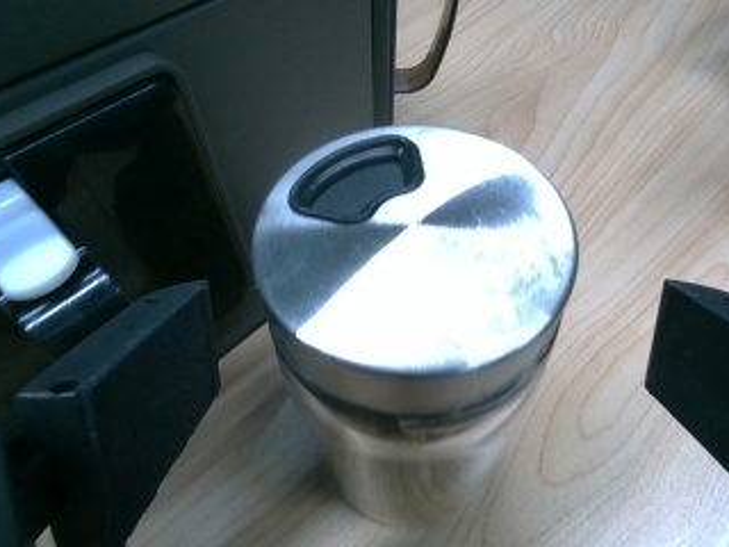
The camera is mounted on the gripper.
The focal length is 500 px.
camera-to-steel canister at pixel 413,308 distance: 7.6 centimetres
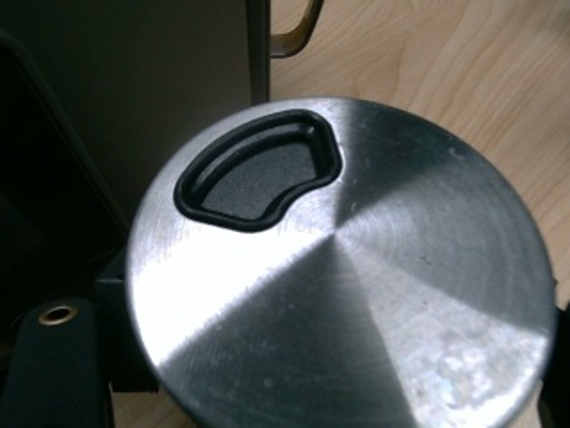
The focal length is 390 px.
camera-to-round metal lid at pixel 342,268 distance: 7.1 centimetres
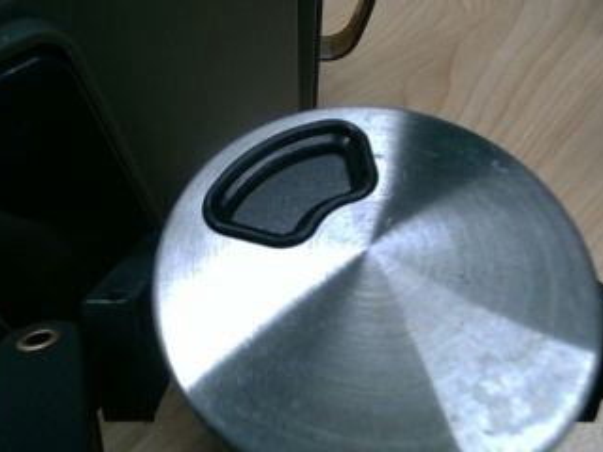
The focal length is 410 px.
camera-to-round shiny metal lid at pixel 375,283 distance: 6.9 centimetres
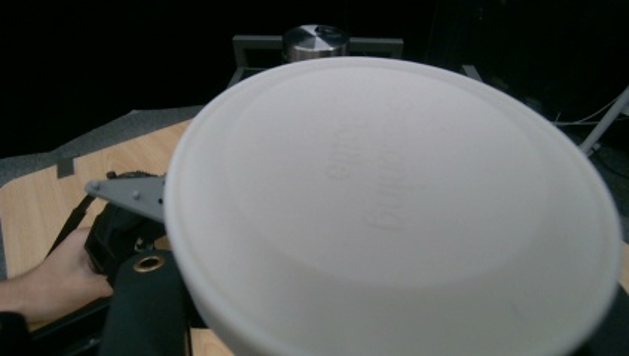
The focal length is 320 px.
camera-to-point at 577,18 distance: 141.6 centimetres
